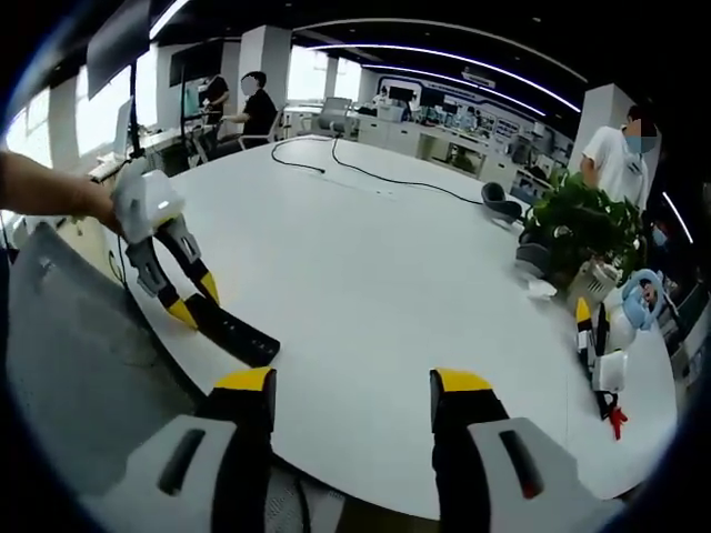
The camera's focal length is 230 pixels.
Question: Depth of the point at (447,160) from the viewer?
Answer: around 389.7 centimetres

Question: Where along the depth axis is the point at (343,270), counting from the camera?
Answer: around 36.4 centimetres

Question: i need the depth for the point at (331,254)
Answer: around 39.0 centimetres

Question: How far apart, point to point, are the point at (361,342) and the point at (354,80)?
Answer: around 706.6 centimetres

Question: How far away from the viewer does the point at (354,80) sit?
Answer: around 501.0 centimetres

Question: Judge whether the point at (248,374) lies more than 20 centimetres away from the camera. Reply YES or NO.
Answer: NO

